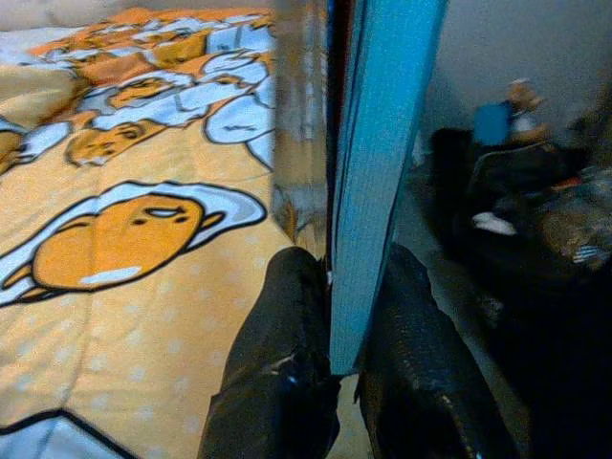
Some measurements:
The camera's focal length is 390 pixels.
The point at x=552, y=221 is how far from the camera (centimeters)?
I'd say 81.9 cm.

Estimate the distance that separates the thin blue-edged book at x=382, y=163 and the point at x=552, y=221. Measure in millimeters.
About 916 mm.

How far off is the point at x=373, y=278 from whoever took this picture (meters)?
I'd estimate 0.064 m.

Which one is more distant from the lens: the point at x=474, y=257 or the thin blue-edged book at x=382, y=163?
I'd go with the point at x=474, y=257.

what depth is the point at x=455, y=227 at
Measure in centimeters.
Estimated at 96.3 cm.

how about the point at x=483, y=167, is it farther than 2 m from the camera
Nope.

